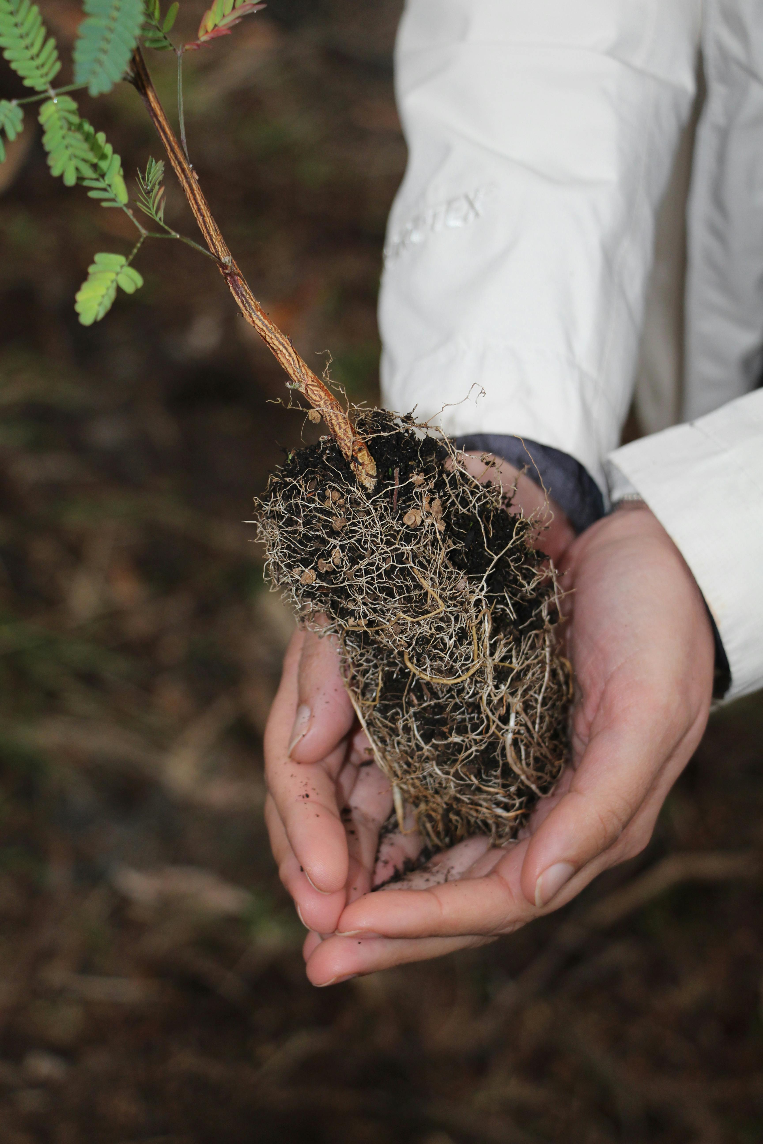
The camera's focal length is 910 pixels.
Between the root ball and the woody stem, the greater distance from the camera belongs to the root ball.
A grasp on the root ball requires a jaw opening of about seventy-five millimetres.
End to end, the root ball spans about one hundred forty-two millimetres.
